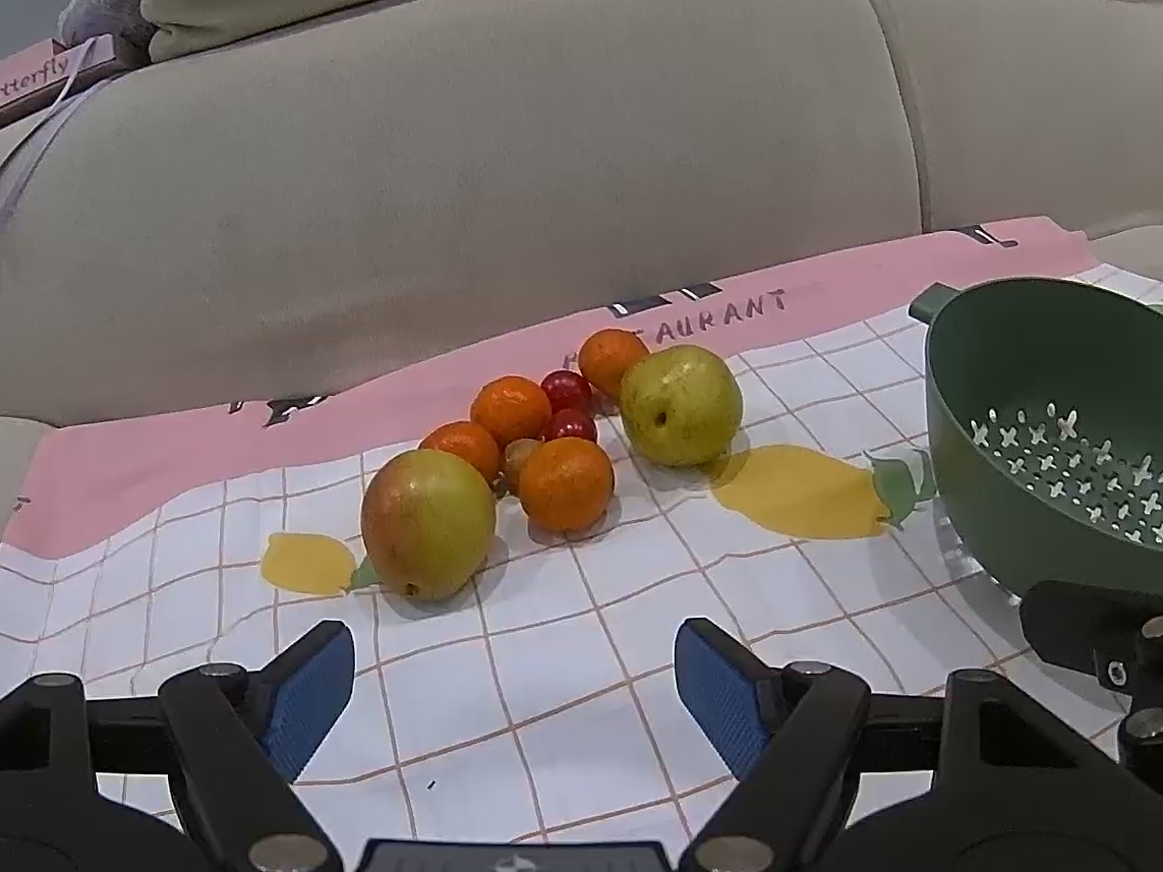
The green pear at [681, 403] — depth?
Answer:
0.357 m
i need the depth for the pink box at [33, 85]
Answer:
0.519 m
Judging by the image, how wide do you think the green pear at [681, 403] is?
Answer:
0.061 m
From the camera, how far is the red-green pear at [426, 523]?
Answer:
0.327 m
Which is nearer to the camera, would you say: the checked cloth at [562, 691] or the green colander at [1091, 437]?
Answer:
the checked cloth
